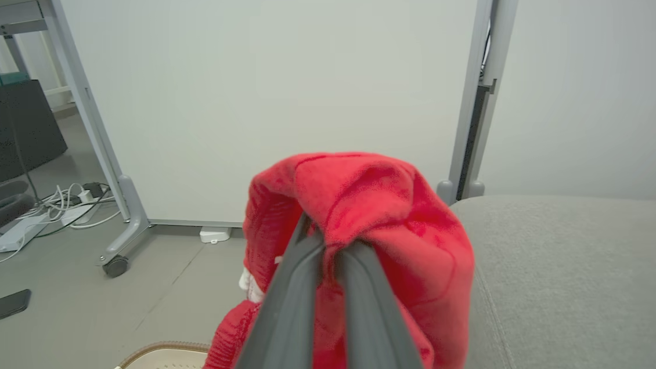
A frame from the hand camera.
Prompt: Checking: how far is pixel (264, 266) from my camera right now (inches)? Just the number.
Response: 5.4

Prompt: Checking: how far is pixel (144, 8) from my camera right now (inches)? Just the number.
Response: 24.8

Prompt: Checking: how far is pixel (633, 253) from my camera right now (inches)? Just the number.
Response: 12.1

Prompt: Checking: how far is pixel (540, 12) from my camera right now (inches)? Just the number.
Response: 21.1

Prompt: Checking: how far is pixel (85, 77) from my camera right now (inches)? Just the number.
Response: 28.7

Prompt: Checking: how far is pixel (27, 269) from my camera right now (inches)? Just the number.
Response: 33.8

